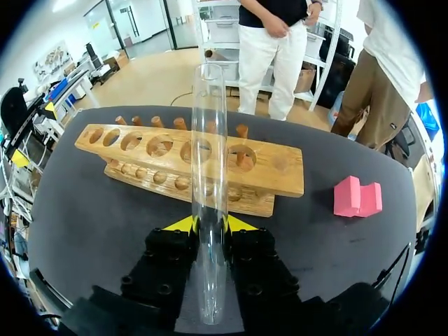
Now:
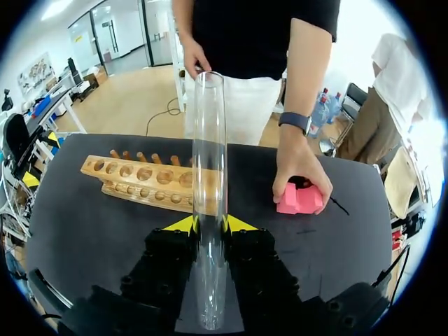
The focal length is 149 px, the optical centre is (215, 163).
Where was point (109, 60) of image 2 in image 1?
[130, 45]
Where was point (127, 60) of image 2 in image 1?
[149, 44]
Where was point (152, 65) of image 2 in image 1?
[175, 48]
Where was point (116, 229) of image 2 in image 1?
[119, 224]
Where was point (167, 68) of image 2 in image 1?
[191, 50]
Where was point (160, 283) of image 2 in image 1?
on the gripper
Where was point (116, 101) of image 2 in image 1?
[138, 82]
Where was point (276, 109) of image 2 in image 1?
[306, 97]
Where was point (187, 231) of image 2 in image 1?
on the gripper
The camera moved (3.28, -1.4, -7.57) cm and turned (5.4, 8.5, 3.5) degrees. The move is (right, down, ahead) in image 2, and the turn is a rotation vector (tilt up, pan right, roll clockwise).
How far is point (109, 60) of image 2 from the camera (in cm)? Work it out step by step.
Match in image 1: (130, 45)
Lens distortion: too large to triangulate
Depth ~ 263.7 cm
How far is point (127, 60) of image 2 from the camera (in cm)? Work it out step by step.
Match in image 1: (149, 44)
Lens distortion: too large to triangulate
Depth ~ 284.3 cm
